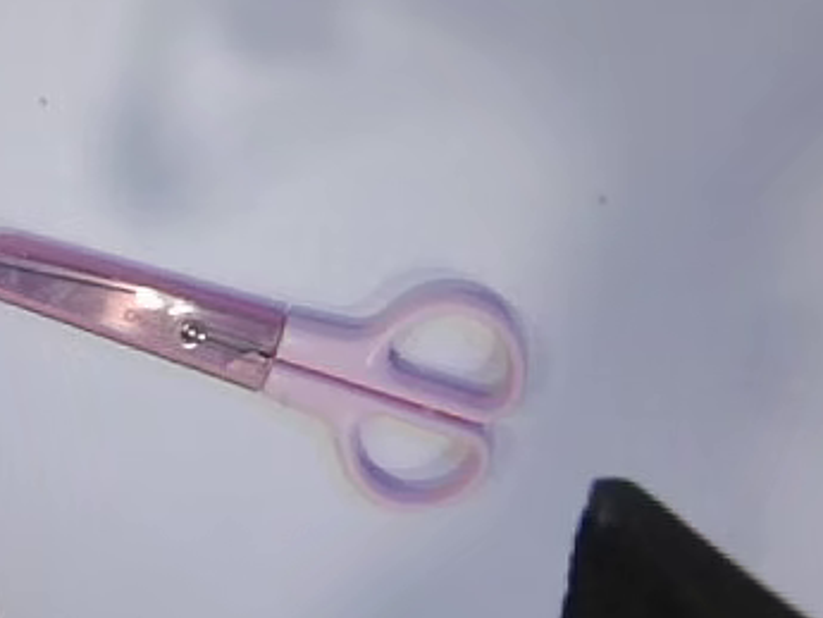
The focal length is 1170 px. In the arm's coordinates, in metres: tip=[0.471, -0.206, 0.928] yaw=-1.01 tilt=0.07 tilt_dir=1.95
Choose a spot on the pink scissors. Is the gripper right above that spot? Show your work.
Pink scissors: at (263, 344)
Spot straight below the gripper: (295, 138)
Offset right in the image ≈ -0.006 m
Offset up in the image ≈ -0.043 m
Image right, in the arm's axes = (cos(yaw), sin(yaw)) = (cos(-1.01), sin(-1.01)) = (0.532, -0.847)
Image up, in the arm's axes = (-sin(yaw), cos(yaw)) = (0.847, 0.532)
Move = offset right × image right + offset up × image up = -0.006 × (0.532, -0.847) + (-0.043) × (0.847, 0.532) = (-0.040, -0.018) m
New position = tip + move = (0.471, -0.206) + (-0.040, -0.018) = (0.431, -0.224) m
Length of the move = √((-0.040)² + (-0.018)²) = 0.044 m
Lined up (within 0.02 m)? 0.044 ≥ 0.02, so no
